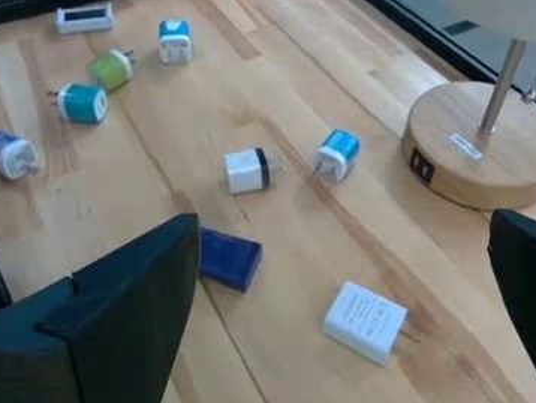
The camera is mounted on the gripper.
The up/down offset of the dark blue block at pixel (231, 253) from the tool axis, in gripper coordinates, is 13.7 cm down.
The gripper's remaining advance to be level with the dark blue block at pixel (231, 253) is 21.3 cm.
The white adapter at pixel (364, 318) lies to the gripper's right.
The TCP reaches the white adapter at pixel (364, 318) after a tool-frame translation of 2.5 cm to the right, 15.7 cm down and 16.8 cm forward.
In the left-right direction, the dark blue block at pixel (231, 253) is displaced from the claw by 6.9 cm to the left.
